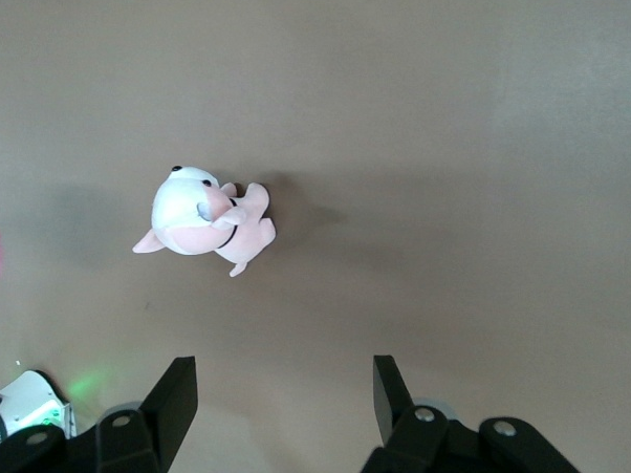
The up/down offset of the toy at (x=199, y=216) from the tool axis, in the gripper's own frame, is 3.0 centimeters up.
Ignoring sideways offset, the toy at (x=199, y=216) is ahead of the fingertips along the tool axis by 33.0 centimeters.
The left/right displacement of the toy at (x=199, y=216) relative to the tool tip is 11.9 centimeters left.
